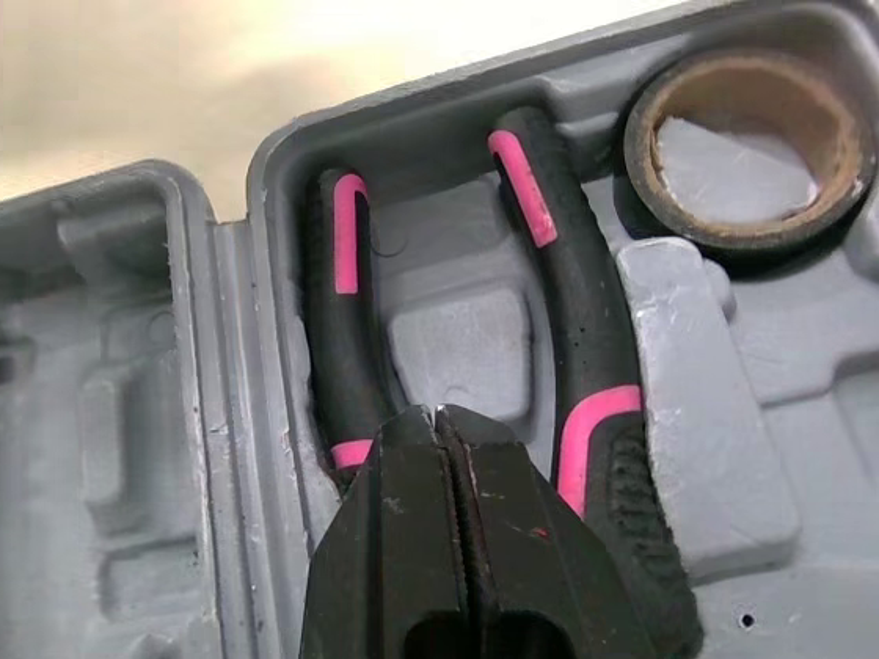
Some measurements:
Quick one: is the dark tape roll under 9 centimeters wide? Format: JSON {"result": true}
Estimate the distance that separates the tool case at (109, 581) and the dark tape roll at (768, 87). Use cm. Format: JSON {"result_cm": 14.8}
